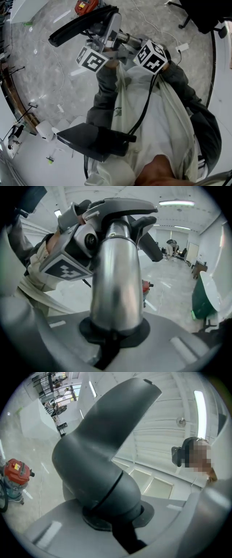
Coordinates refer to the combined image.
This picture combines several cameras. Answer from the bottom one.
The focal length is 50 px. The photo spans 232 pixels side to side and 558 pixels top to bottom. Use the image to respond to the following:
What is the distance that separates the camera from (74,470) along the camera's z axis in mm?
65

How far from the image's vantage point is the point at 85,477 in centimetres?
6.6

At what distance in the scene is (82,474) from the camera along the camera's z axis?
66 mm

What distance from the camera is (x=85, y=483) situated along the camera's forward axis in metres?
0.07

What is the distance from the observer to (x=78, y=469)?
6.5 centimetres

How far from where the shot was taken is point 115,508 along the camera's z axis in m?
0.07

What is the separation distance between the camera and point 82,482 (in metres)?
0.07

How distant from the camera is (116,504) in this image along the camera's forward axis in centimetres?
7.3
